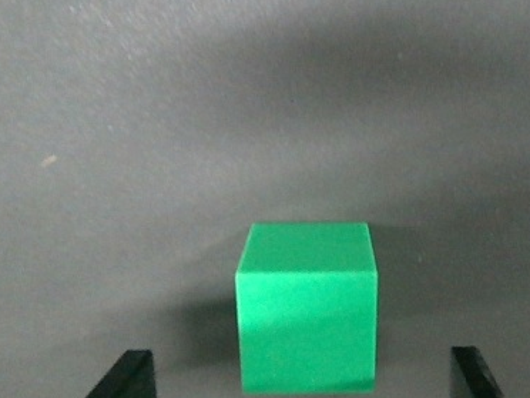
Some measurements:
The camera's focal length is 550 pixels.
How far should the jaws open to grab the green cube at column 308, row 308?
Approximately 35 millimeters.
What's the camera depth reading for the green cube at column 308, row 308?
Approximately 136 millimeters.
